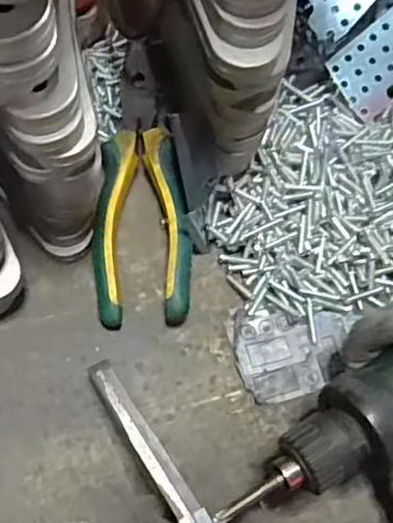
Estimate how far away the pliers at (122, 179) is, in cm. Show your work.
Opposite edges: (120, 58), (120, 328)
Actual size across the view ≈ 15.4 cm
Size in the image = 328 - 58 = 270 px
Focal length ≈ 610 px
Distance from the camera = focal length * actual size / size in the image = 610 * 15.4 / 270 = 34.8 cm
